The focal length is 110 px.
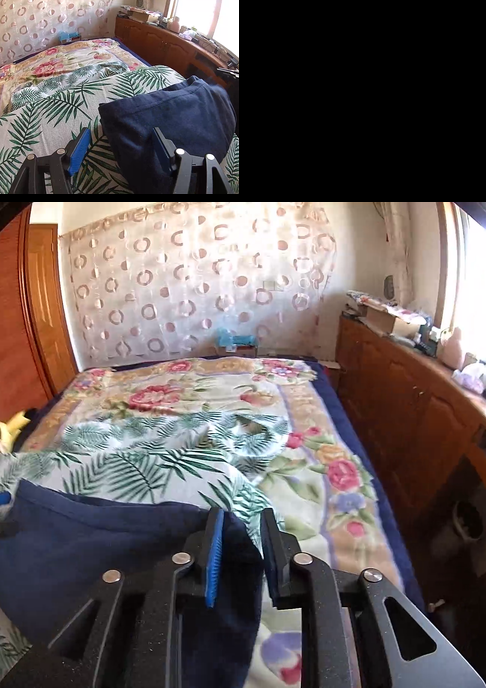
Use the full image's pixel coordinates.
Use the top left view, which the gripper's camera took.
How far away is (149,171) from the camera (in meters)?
0.091

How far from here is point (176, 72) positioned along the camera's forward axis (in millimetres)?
290

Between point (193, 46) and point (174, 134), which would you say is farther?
point (193, 46)

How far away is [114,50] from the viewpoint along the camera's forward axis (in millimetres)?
991

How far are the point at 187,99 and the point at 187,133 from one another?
0.057 m

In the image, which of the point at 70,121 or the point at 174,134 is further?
the point at 70,121

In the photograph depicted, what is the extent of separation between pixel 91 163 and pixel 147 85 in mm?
181

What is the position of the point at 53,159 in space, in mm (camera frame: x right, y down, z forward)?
(-47, 44, 60)

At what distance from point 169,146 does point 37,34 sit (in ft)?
6.089

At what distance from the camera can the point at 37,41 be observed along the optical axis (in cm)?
116.8

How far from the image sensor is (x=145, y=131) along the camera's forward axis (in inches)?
4.61

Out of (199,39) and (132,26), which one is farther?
(132,26)

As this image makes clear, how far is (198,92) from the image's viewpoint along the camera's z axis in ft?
0.546

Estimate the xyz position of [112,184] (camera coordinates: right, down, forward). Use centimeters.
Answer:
(-0.8, 10.1, 10.1)

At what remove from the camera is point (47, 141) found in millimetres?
123

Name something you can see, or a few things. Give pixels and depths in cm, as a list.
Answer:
- navy blue garment [168,119]: 13.0 cm
- palm-leaf print cloth [51,110]: 15.7 cm

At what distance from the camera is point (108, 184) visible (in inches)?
3.96

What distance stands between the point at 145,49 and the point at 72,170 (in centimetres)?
156.5
